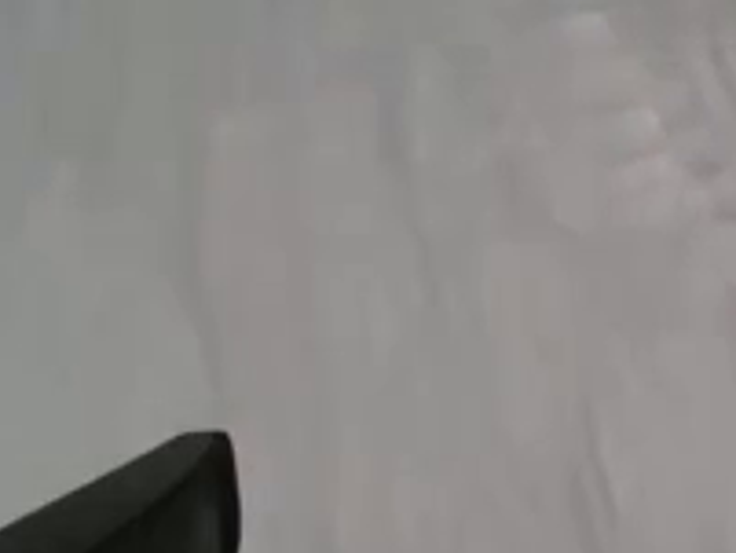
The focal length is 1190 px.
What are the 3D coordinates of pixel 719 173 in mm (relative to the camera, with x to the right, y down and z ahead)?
(47, -14, 155)

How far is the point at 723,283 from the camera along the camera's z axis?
0.147 meters

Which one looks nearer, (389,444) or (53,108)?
(389,444)

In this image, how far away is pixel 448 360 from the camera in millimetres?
150

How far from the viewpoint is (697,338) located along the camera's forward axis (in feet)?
0.472

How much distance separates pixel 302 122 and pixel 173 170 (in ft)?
0.064

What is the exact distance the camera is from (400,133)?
17.2 centimetres

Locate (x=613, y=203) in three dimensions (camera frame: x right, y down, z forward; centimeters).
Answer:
(3.3, -1.0, 15.7)

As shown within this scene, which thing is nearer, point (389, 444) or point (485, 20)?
point (389, 444)

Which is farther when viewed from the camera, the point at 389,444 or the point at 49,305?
the point at 49,305

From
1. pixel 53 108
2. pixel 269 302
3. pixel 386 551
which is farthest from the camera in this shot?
pixel 53 108

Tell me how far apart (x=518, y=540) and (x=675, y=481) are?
0.019 m

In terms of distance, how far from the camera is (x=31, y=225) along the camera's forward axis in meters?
0.178

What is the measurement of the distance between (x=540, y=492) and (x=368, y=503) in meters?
0.021

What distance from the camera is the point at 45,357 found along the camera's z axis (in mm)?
165

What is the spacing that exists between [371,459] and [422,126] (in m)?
0.051

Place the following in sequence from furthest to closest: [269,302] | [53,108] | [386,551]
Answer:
[53,108], [269,302], [386,551]

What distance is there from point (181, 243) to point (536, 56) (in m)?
0.057

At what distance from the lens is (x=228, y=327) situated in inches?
6.34

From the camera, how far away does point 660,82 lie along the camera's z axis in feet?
0.545

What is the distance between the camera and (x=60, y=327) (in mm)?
167

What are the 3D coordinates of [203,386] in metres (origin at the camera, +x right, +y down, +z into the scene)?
(-0.020, 0.014, 0.157)

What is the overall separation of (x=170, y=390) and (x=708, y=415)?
0.068 m
